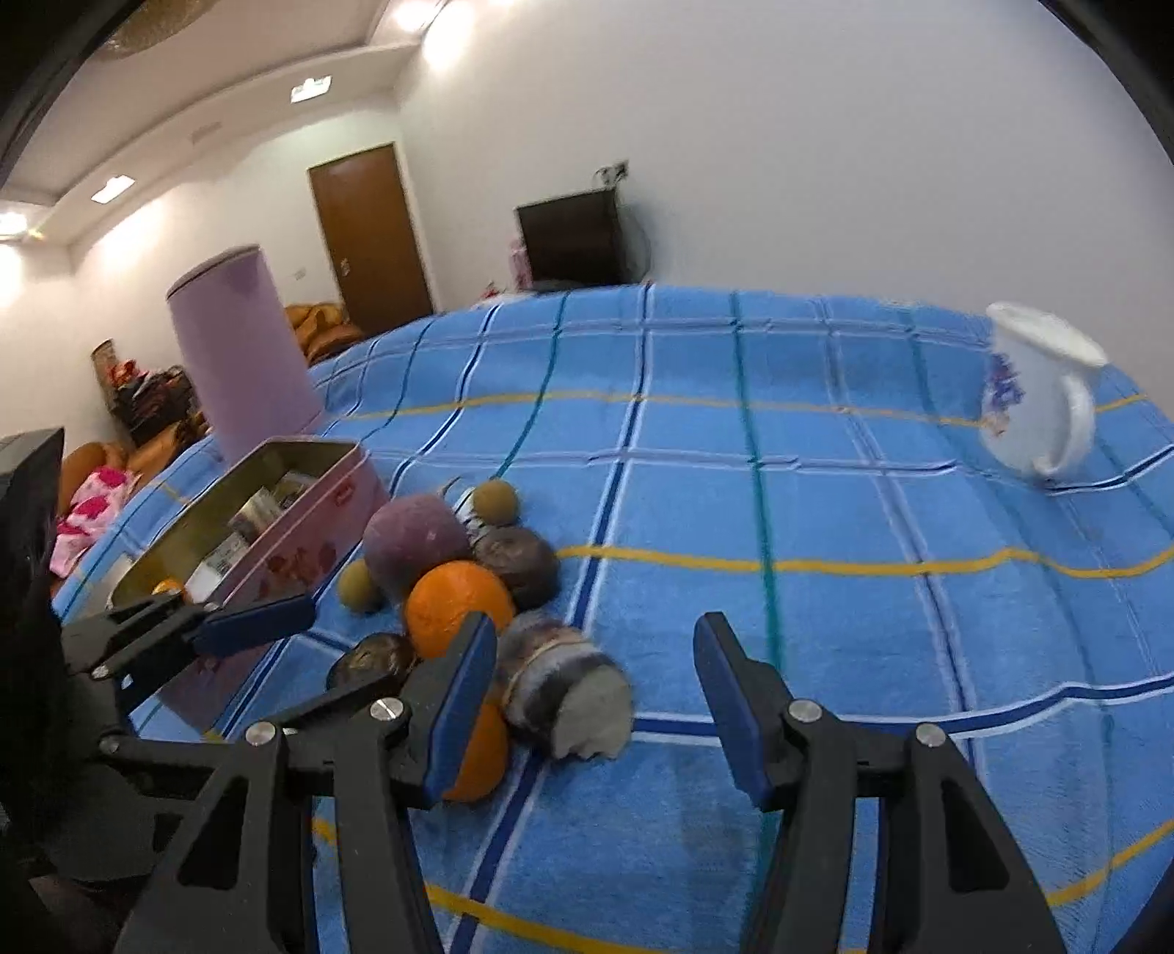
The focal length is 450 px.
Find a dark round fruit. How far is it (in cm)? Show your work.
Location: (523, 561)
Edges: (493, 528), (551, 598)
Size in the image = √((551 - 493)² + (598 - 528)²) = 91 px
True size ≈ 4.1 cm
Distance = focal length · true size / size in the image = 450 · 4.1 / 91 = 20.3 cm
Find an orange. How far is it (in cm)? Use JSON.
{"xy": [458, 588], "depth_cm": 14.9}
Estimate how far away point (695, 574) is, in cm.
19.1
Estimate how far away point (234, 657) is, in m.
0.17
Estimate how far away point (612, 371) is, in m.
0.36
